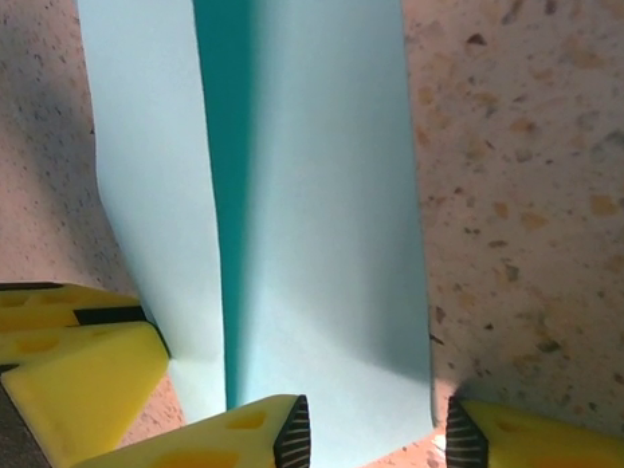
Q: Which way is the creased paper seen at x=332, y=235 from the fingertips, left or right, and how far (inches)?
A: 0.3 in to the left.
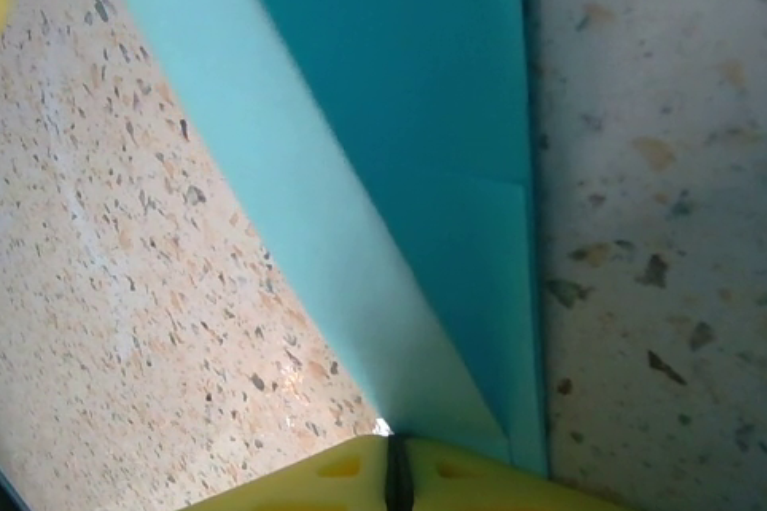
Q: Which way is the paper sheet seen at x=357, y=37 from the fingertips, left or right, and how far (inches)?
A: 0.2 in to the left.
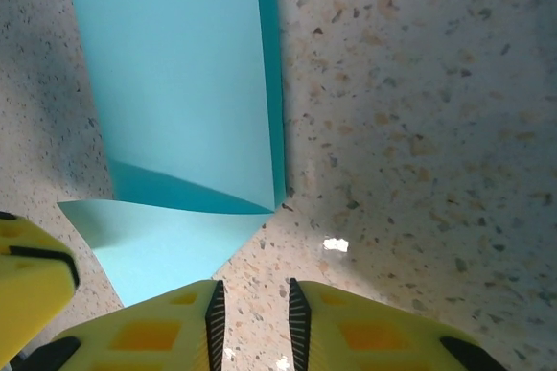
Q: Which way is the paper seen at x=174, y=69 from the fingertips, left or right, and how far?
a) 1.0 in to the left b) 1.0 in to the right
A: a
